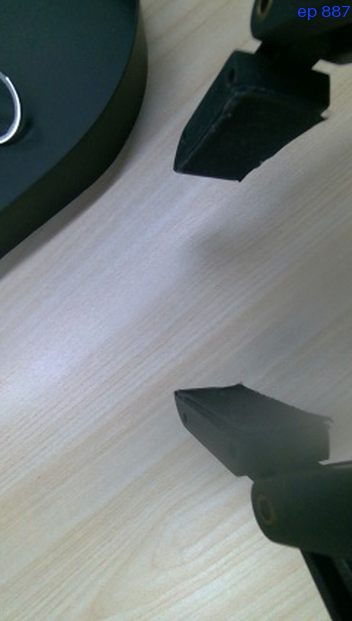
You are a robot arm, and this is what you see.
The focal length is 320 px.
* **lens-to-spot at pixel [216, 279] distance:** 5.7 in
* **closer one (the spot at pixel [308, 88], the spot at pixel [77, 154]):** the spot at pixel [308, 88]
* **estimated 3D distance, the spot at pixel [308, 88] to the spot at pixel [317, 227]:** 3.3 in
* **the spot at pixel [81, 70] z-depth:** 5.8 in
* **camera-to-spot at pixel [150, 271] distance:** 5.8 in
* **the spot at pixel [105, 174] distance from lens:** 5.8 in
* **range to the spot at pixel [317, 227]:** 5.6 in
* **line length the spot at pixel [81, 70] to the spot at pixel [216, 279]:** 4.5 in
